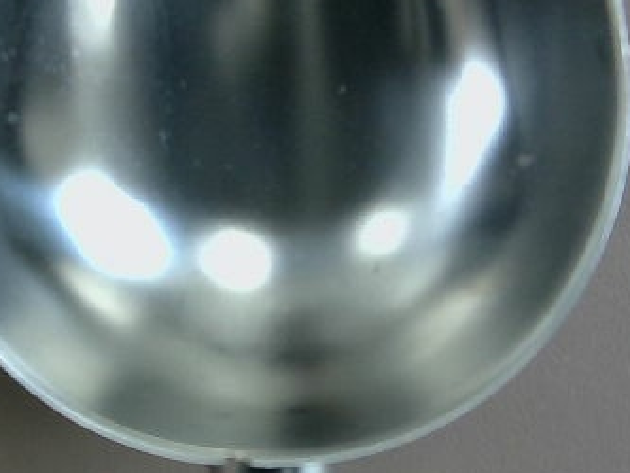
Can you estimate how far the point at 413,131 is from the point at 290,248? Use inches. Round it.
1 inch.
What distance is the point at 413,131 from the camera at? Use inches. Round it.
5 inches.
The point at 72,52 — depth? Use inches. Round it.
5 inches.
